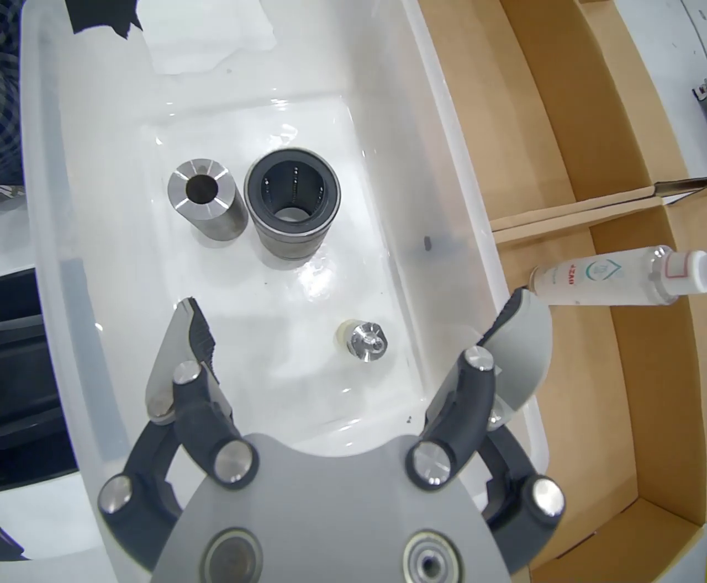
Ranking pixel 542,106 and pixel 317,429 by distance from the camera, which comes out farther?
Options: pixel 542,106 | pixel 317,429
pixel 542,106
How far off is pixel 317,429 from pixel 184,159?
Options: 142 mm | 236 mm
236 mm
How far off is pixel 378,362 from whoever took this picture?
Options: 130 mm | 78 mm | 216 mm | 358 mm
216 mm
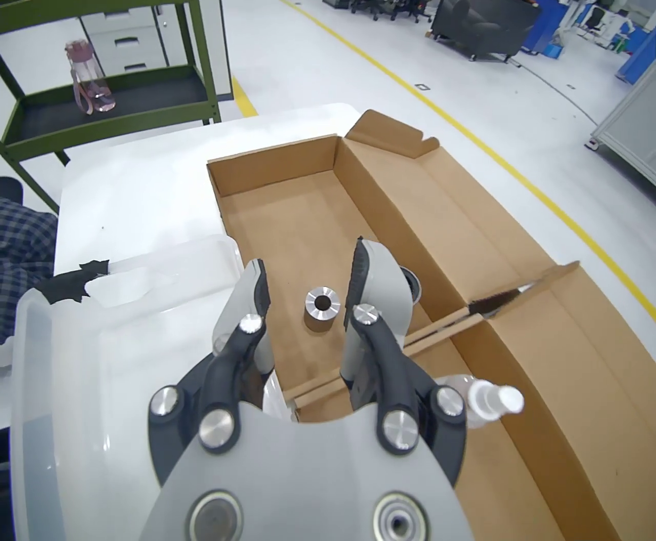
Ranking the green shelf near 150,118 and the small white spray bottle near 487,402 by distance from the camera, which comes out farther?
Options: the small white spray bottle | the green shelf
the green shelf
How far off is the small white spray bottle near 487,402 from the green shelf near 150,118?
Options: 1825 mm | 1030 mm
1030 mm
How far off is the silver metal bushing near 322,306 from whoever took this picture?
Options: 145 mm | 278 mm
278 mm
